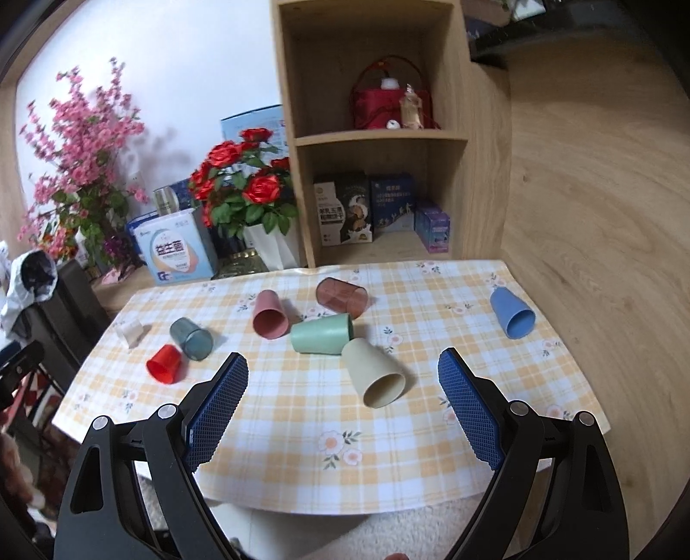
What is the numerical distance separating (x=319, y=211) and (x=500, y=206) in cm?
55.2

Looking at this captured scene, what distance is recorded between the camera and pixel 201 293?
70.8cm

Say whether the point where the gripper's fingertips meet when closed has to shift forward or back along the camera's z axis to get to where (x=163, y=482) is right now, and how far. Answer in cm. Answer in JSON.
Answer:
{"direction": "back", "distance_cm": 8.8}

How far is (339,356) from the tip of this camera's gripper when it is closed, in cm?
35.9

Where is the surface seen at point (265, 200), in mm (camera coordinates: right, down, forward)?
(-161, -185, 539)

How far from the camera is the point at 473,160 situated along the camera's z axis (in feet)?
1.79

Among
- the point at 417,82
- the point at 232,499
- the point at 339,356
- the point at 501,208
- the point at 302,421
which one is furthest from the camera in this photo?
the point at 417,82

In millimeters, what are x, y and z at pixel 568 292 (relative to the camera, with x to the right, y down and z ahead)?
(462, 13, 393)

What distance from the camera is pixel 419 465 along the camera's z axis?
28.8 centimetres

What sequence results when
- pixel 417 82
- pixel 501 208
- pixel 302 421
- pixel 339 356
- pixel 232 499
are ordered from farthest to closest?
pixel 417 82 → pixel 501 208 → pixel 339 356 → pixel 302 421 → pixel 232 499

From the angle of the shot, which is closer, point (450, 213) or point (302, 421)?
point (302, 421)

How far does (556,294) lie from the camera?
0.43 metres

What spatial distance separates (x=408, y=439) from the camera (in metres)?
0.33

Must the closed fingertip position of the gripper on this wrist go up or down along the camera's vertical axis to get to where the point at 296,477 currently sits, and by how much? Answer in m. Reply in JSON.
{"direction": "down", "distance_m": 0.223}

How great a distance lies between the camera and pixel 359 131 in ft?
1.71

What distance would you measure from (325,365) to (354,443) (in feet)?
0.53

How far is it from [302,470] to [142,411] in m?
0.34

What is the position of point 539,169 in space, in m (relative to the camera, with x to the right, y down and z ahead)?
(0.440, -0.259, 0.425)

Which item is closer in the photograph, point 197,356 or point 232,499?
point 232,499

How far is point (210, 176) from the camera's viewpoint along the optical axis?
21.01 inches

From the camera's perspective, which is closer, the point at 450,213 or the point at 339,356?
the point at 339,356

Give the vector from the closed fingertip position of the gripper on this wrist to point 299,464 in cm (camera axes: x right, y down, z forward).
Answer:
(-5.8, 21.1, 17.9)

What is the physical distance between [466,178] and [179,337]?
0.76m

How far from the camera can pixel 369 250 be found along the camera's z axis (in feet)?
2.82

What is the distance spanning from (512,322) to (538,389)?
160 mm

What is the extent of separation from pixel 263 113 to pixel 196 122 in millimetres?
317

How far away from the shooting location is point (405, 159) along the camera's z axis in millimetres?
866
